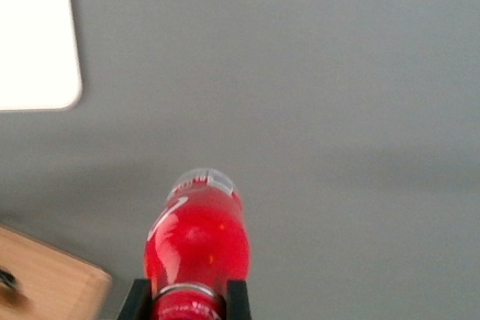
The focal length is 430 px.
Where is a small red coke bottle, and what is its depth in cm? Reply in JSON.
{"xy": [198, 241], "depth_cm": 17.4}
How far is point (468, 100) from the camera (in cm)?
55.5
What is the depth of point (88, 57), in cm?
54.4
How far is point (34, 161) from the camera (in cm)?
59.3
